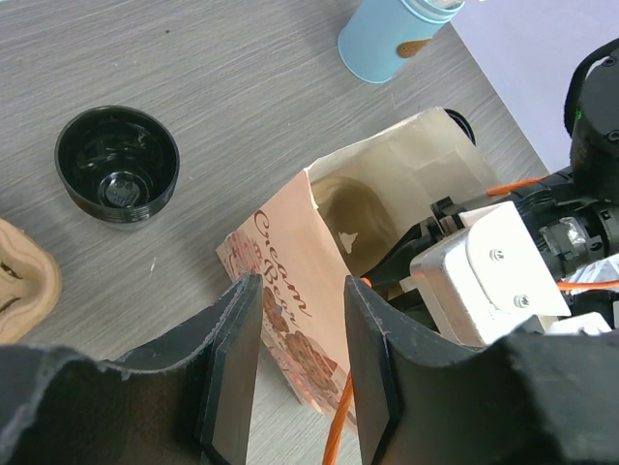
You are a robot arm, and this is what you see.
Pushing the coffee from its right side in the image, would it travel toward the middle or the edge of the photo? the edge
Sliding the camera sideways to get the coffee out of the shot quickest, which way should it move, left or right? right
